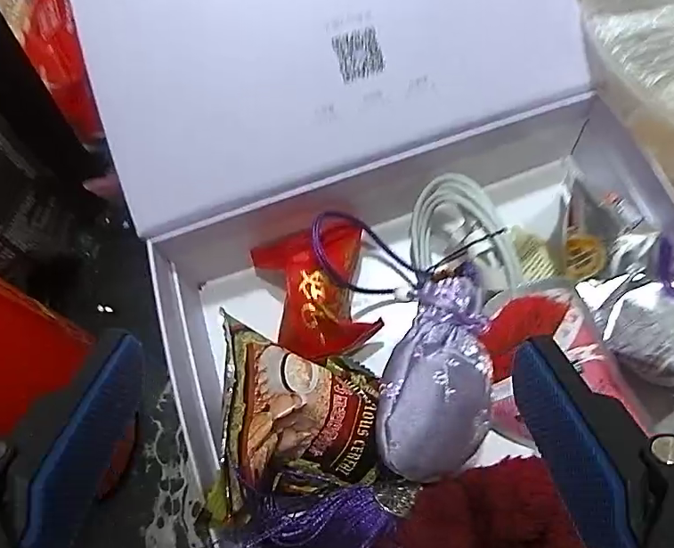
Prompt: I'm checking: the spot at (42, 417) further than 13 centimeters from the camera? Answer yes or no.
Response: No.

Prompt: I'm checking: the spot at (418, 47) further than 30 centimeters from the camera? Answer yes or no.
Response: No.

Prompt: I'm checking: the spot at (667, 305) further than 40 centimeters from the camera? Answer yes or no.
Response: No.

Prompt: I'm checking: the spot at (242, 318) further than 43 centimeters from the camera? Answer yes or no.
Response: No.

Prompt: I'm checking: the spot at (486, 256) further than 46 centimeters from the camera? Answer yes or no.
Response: No.

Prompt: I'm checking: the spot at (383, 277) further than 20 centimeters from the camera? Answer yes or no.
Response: Yes.

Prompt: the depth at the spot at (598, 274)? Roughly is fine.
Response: It's about 22 centimeters away.

